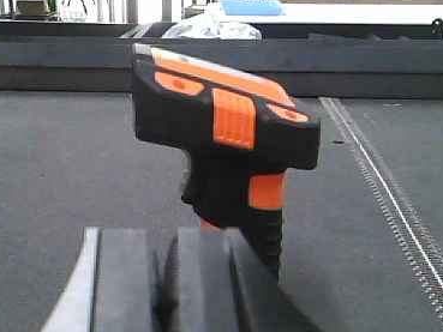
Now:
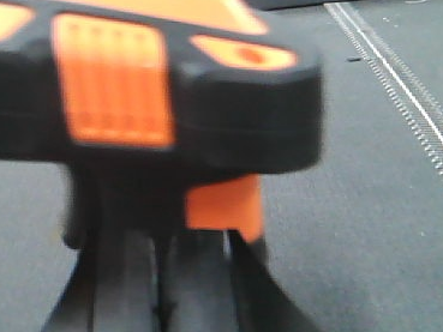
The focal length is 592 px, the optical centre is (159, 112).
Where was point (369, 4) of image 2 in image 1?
[354, 102]
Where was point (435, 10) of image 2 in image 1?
[405, 113]
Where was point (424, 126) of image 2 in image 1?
[383, 193]
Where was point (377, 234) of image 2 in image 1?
[342, 254]
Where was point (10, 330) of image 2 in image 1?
hidden
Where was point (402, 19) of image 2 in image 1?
[379, 117]
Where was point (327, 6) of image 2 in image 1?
[321, 99]
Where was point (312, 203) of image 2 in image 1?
[300, 232]
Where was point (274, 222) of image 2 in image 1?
hidden
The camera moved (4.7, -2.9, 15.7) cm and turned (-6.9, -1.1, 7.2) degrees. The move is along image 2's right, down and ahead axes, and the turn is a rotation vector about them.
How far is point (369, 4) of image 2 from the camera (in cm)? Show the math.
In image 1: (354, 102)
Lens distortion: small
Without the rotation = (354, 102) rotated by (6.9, 1.1, -7.2) degrees = (362, 4)
Shift in x = 362 - 369 = -7 px, too small to triangulate
Depth ≈ 70.0 cm
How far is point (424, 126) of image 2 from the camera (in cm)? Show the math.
In image 1: (383, 193)
Lens distortion: small
Without the rotation = (383, 193) rotated by (6.9, 1.1, -7.2) degrees = (399, 92)
Shift in y = 92 - 126 = -34 px
Pixels from centre = 92 - 112 = -20 px
Depth = (focal length · move down - pixels from centre · move ahead) / shift = (592 · (-2.9) - (-20) · 15.7) / (-34) = (-1716.8 - (-314)) / (-34) = -1402.8 / (-34) = 41.3 cm
